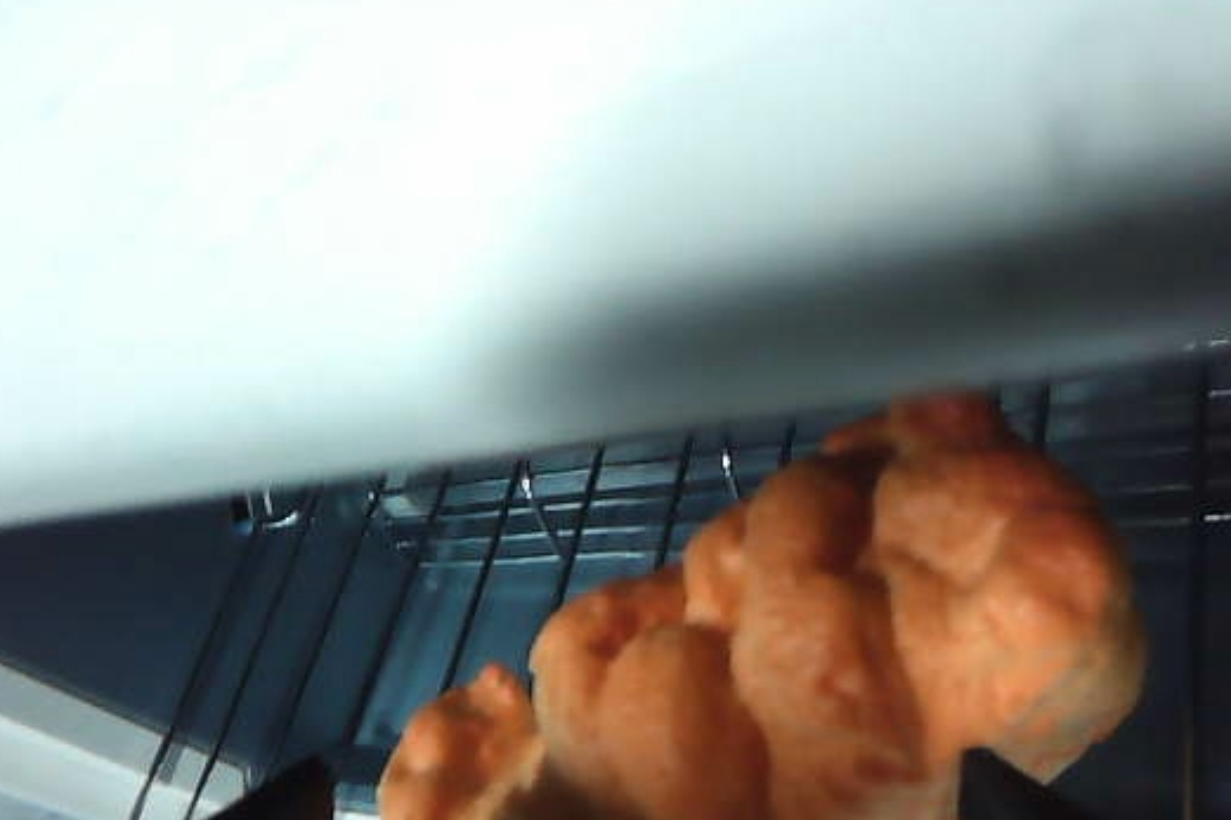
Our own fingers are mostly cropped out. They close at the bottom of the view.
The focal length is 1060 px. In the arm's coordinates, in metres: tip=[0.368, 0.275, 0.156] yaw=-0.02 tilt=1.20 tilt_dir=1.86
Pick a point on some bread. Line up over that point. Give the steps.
Bread: pixel (769, 726)
Where the gripper would land: (653, 788)
Offset right in the picture ≈ 0.014 m
Offset up in the picture ≈ 0.004 m
Picture right, in the arm's axes = (cos(yaw), sin(yaw)) = (cos(-0.02), sin(-0.02)) = (1.000, -0.020)
Picture up, in the arm's axes = (-sin(yaw), cos(yaw)) = (0.020, 1.000)
Move = offset right × picture right + offset up × picture up = 0.014 × (1.000, -0.020) + 0.004 × (0.020, 1.000) = (0.014, 0.004) m
New position = tip + move = (0.368, 0.275) + (0.014, 0.004) = (0.382, 0.279) m
Length of the move = √(0.014² + 0.004²) = 0.015 m
Already lined up (within 0.02 m)? 0.015 < 0.02, so yes
